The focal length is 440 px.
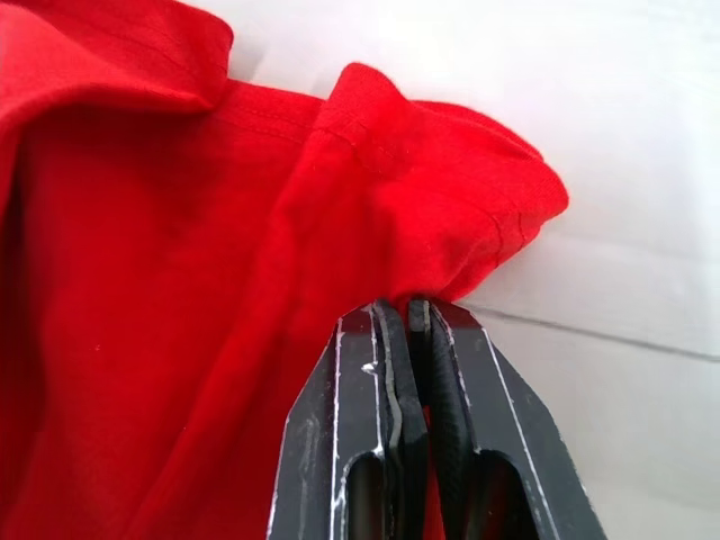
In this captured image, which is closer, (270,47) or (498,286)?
(498,286)

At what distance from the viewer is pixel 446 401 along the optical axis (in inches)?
2.62

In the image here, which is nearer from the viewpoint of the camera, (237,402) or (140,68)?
(237,402)

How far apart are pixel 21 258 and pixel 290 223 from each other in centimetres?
6.5

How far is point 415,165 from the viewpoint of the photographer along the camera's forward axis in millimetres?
115

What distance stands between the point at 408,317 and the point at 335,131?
58 mm

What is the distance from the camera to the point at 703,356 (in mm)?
112

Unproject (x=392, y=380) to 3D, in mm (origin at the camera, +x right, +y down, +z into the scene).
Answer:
(5, 17, 67)

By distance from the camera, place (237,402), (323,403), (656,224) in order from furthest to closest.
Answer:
(656,224), (237,402), (323,403)

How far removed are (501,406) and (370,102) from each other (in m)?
0.088

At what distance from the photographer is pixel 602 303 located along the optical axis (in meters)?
0.118

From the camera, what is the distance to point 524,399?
64mm

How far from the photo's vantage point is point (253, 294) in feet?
0.332

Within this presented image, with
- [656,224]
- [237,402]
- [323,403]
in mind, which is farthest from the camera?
[656,224]

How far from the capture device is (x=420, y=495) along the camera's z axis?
6.3 centimetres

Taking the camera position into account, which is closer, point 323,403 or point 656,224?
point 323,403

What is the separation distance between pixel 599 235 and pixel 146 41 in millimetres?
150

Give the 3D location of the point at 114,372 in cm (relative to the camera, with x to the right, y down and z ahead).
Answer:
(-5.4, 2.3, 9.5)

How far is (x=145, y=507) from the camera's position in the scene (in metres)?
0.082

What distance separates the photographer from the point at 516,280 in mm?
121

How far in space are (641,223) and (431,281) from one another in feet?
0.264

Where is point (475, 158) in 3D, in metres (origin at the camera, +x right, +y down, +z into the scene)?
(0.030, -0.029, 0.115)
